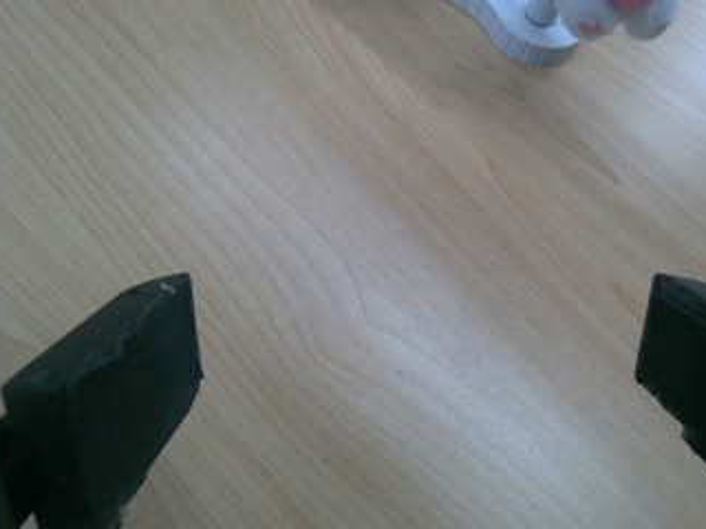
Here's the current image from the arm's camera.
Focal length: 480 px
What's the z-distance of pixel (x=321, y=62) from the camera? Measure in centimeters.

About 27.1 cm

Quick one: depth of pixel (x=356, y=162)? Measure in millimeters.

About 250 mm

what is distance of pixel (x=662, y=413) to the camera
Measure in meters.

About 0.217 m

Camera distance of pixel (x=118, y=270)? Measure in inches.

About 8.6 in

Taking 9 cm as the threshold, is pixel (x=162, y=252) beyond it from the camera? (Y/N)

Y

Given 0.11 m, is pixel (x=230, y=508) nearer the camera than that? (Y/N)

N

